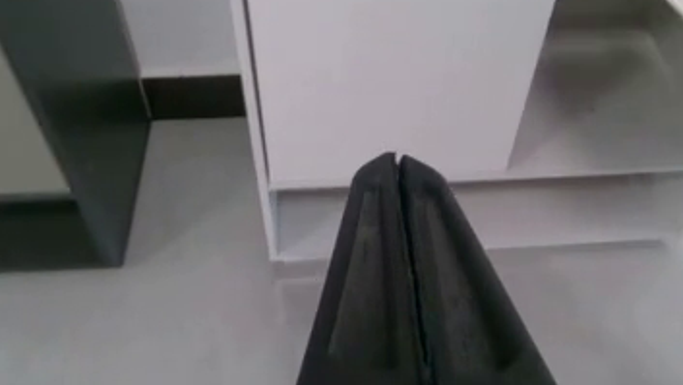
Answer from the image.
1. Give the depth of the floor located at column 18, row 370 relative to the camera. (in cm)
60 cm.
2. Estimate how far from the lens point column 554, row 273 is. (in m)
0.69 m.
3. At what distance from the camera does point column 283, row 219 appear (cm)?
69 cm.
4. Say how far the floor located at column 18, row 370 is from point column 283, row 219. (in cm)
30 cm.
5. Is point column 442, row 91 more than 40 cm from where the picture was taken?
Yes.
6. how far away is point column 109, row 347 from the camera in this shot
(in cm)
62 cm.
